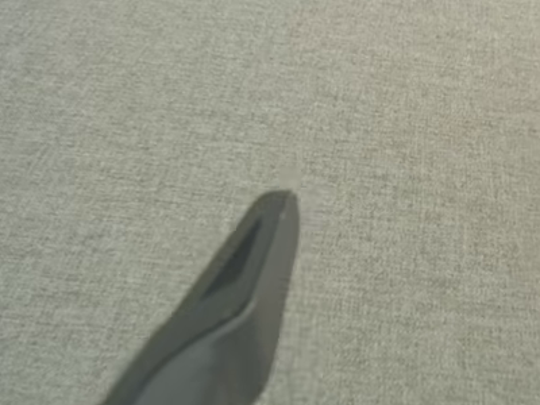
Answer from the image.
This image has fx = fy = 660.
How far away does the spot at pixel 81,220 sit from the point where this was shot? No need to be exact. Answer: ~20 cm
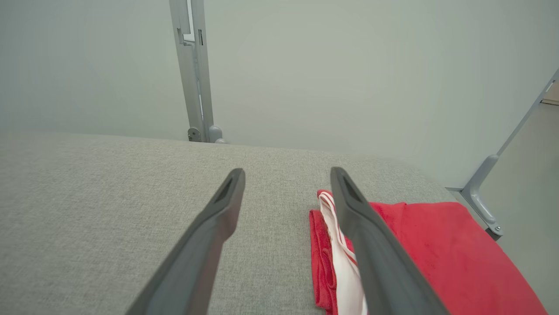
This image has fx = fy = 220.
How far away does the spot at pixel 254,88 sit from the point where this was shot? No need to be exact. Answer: ~57 cm
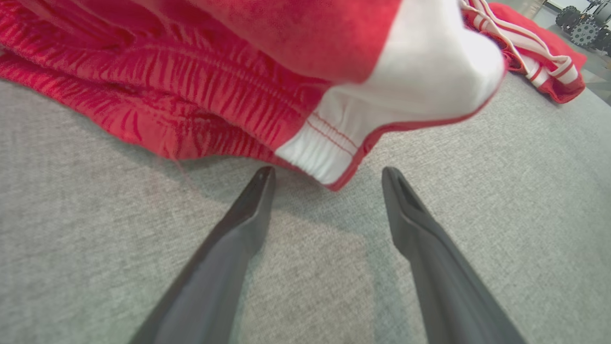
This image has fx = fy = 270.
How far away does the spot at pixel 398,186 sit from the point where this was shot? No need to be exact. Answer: ~9 cm
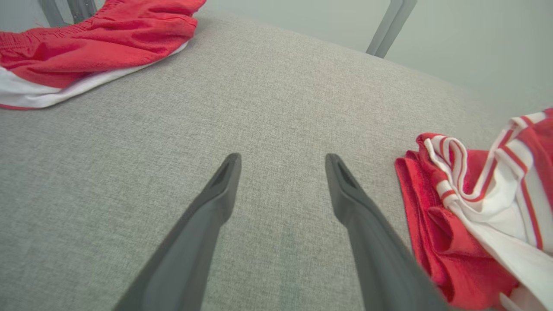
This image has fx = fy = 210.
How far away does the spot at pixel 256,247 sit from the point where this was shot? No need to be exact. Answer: ~13 cm
